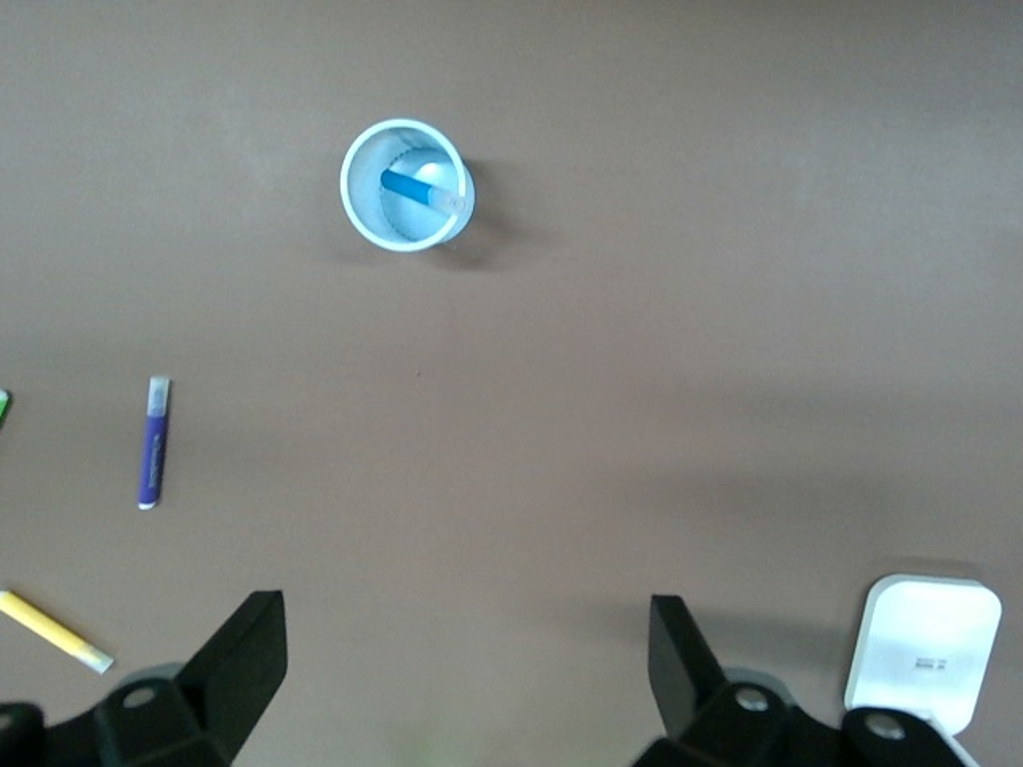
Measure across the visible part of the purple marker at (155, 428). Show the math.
True span ≈ 13.1 cm
Endpoints: (148, 509), (161, 377)
Span in pixels = √((161 - 148)² + (509 - 377)²) = 133 px
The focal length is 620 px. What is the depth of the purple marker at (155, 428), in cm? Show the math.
Depth = focal length × true span / span in pixels = 620 × 13.1 / 133 = 61.1 cm
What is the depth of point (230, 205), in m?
0.537
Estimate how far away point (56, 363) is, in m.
0.572
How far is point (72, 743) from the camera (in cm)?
10.1
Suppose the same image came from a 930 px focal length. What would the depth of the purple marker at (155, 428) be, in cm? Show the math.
Depth = focal length × true span / span in pixels = 930 × 13.1 / 133 = 91.6 cm
